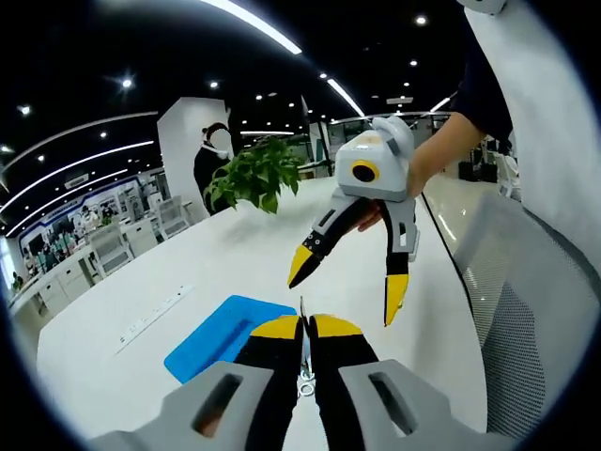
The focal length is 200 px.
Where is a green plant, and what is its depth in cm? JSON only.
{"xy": [254, 178], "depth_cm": 66.4}
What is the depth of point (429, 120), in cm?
446.5
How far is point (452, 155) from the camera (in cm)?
20.9
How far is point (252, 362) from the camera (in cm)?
6.0
